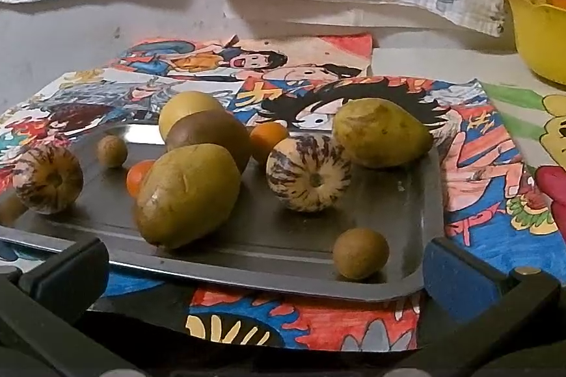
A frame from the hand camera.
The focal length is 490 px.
With x set to the olive-green fruit near [377, 132]'s center column, would img[:, x:] contain the kiwi near [203, 127]'s center?
no
To set a cup at the far left of the pair in the image, next to which object should it go, the olive-green fruit near [377, 132] or the kiwi near [203, 127]?
the kiwi
